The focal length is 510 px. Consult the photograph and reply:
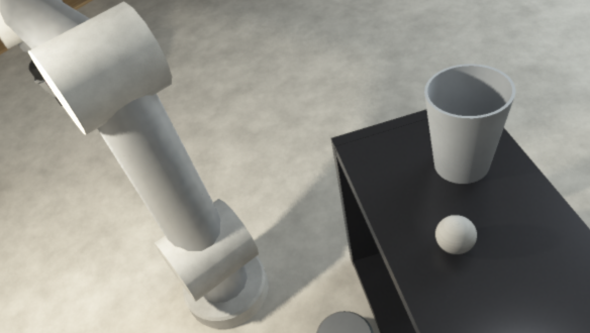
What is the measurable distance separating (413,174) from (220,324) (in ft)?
1.332

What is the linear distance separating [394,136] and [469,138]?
0.461 feet

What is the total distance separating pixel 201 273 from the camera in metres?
0.719

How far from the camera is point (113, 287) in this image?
911 mm

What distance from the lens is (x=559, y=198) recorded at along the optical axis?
54.8 centimetres

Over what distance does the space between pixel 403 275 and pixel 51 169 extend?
3.129 feet

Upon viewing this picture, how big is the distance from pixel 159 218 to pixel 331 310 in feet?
1.036

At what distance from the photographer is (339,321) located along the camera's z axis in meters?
0.758

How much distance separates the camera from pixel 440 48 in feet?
4.030

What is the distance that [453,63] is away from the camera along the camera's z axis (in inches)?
46.64

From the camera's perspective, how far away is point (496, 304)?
1.571 ft

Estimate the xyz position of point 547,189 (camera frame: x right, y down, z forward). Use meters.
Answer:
(0.268, 0.025, 0.558)

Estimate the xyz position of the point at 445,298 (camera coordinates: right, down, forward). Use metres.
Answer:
(0.142, 0.126, 0.491)

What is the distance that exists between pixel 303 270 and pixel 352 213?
0.557ft

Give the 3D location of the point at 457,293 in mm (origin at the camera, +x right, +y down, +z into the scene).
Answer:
(154, 121, 492)

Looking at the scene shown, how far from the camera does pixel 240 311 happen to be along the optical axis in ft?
2.616

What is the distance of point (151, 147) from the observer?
61.6cm
